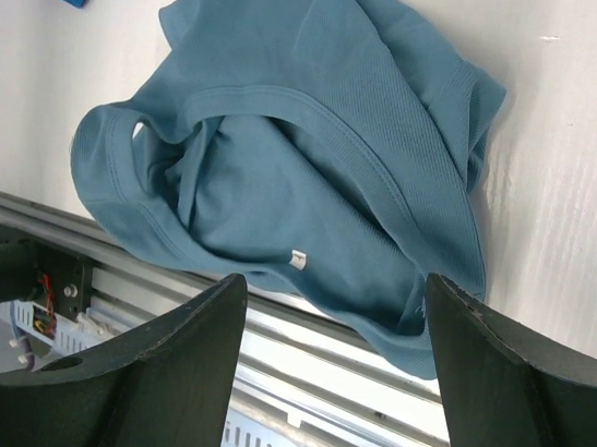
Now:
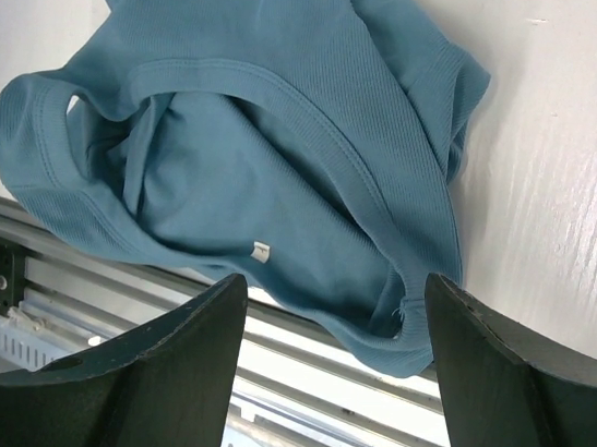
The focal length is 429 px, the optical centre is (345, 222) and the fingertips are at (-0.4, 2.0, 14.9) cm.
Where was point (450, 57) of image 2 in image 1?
[464, 74]
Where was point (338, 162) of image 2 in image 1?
[366, 173]
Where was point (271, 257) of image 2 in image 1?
[307, 265]
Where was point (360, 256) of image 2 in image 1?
[388, 261]
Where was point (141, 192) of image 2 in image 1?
[193, 205]
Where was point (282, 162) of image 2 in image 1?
[316, 175]
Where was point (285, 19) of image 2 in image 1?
[319, 48]
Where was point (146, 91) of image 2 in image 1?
[199, 115]
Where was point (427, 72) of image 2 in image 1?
[444, 89]
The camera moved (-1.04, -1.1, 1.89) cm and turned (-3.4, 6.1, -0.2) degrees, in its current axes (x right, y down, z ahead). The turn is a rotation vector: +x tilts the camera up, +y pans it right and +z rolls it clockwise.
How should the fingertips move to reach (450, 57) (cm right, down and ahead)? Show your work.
Same point in image 1: (464, 74)
Lens distortion: small
Corrected for the turn = (464, 74) rotated by (3.4, -6.1, 0.2) degrees = (419, 49)
Disparity in x = 419 − 450 = -31 px
Pixels from centre = 419 − 345 = 74 px
Depth = (focal length × move right − pixels from centre × move ahead) / disparity = (429 × (-1.04) − 74 × 1.89) / (-31) = (-446.16 − 139.86) / (-31) = -586.02 / (-31) = 18.9 cm
Right of the camera = (x − centre x) × depth / focal length = (450 − 345) × 18.9 / 429 = 4.6 cm
Down from the camera = (y − centre y) × depth / focal length = (57 − 222) × 18.9 / 429 = -7.3 cm
Offset = (right, down, depth) − fingertips = (4.6, -7.3, 18.9) − (-0.4, 2.0, 14.9) = (5.0, -9.3, 4.0) cm
Would closing now pinch that exact spot? no
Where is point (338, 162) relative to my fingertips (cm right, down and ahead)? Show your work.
Same point in image 1: (366, 173)
Lens distortion: small
Corrected for the turn = (366, 173) rotated by (3.4, -6.1, 0.2) degrees = (320, 147)
Disparity in x = 320 − 338 = -18 px
Pixels from centre = 320 − 345 = -25 px
Depth = (focal length × move right − pixels from centre × move ahead) / disparity = (429 × (-1.04) − (-25) × 1.89) / (-18) = (-446.16 − (-47.25)) / (-18) = -398.91 / (-18) = 22.2 cm
Right of the camera = (x − centre x) × depth / focal length = (338 − 345) × 22.2 / 429 = -0.4 cm
Down from the camera = (y − centre y) × depth / focal length = (162 − 222) × 22.2 / 429 = -3.1 cm
Offset = (right, down, depth) − fingertips = (-0.4, -3.1, 22.2) − (-0.4, 2.0, 14.9) = (0.0, -5.1, 7.3) cm
Would closing now pinch that exact spot? no
